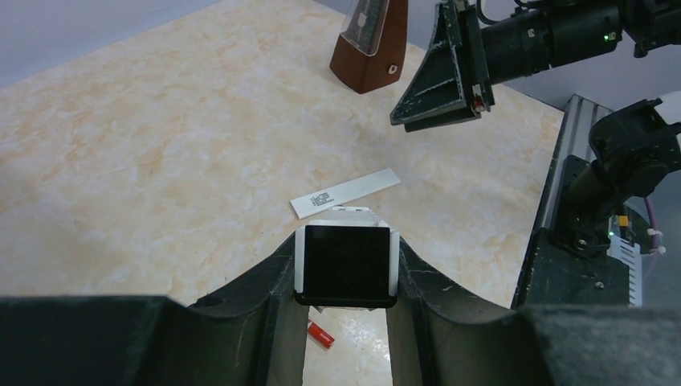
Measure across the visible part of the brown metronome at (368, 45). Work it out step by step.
Actual span ≈ 11.5 cm
Endpoints: (336, 44), (405, 48)
Span in pixels = sqrt((405 - 336)^2 + (48 - 44)^2) = 69 px
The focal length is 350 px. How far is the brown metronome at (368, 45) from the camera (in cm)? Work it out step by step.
Depth = focal length * actual span / span in pixels = 350 * 11.5 / 69 = 58.3 cm
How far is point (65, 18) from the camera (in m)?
0.515
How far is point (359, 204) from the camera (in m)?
0.438
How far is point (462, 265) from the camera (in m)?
0.408
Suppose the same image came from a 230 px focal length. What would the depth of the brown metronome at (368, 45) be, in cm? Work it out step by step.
Depth = focal length * actual span / span in pixels = 230 * 11.5 / 69 = 38.3 cm
